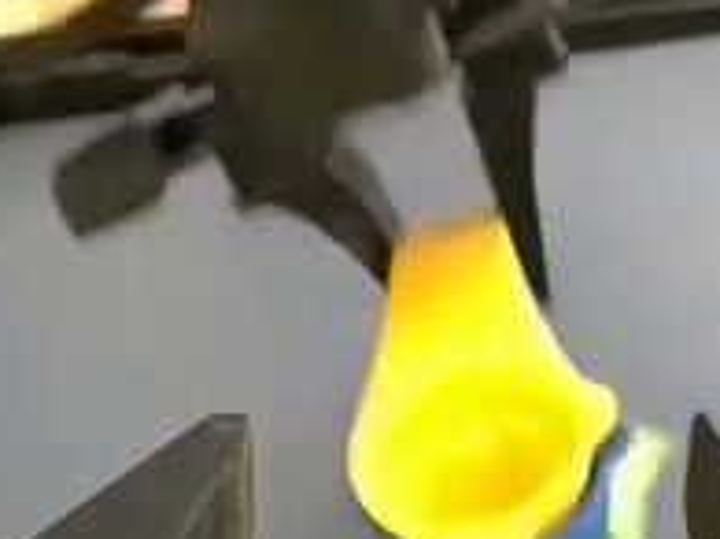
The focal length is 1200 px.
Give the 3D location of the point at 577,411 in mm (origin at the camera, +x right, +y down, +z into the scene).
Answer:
(50, 33, 278)

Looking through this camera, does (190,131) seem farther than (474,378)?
Yes

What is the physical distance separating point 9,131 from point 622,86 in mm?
322

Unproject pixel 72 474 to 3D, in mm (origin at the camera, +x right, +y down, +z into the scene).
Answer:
(-105, 75, 444)

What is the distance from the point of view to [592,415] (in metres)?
0.28

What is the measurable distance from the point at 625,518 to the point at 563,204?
0.884 ft

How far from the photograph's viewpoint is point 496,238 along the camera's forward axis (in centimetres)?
31.1

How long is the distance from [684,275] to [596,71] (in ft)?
0.56

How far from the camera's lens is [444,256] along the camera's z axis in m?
0.31

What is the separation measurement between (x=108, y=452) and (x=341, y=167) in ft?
0.60

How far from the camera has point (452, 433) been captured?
0.28m

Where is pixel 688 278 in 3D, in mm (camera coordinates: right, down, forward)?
(132, 4, 487)

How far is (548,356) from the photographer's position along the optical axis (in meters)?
0.29

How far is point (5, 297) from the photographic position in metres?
0.54

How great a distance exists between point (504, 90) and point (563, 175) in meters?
0.26

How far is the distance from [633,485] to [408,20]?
0.398ft

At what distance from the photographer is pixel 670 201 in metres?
0.53

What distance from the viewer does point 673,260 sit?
0.50 meters

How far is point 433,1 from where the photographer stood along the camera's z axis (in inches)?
9.70
